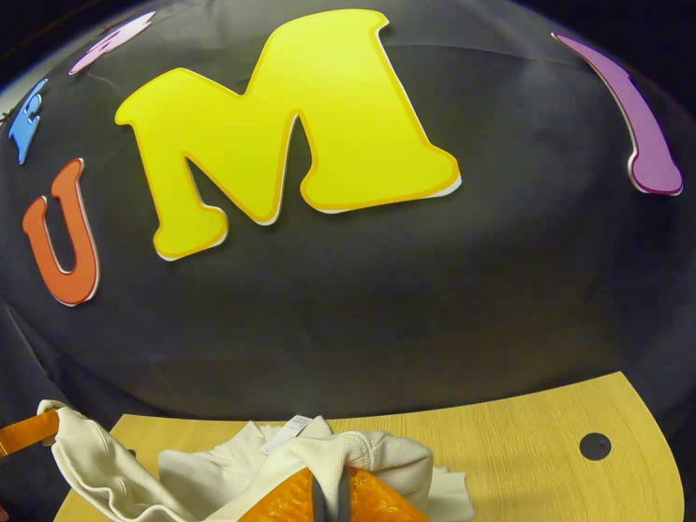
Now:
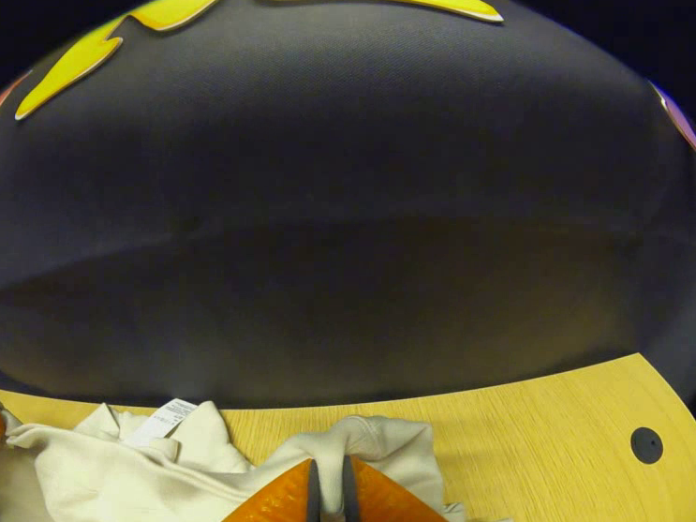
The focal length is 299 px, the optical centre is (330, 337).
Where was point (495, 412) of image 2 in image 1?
[481, 420]
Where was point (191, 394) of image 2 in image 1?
[305, 411]
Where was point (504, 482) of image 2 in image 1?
[477, 458]
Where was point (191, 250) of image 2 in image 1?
[320, 352]
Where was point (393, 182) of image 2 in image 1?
[407, 324]
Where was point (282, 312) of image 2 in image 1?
[364, 375]
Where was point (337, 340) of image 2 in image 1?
[391, 385]
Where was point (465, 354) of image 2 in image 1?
[459, 389]
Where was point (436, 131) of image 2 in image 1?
[424, 299]
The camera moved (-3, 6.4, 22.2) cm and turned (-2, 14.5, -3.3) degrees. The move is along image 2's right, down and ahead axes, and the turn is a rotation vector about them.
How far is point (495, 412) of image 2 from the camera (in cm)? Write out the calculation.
Match in image 1: (481, 420)
Lens distortion: too large to triangulate
Depth ≈ 22.7 cm
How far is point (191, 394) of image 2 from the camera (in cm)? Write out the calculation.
Match in image 1: (305, 411)
Lens distortion: too large to triangulate
Depth ≈ 24.9 cm
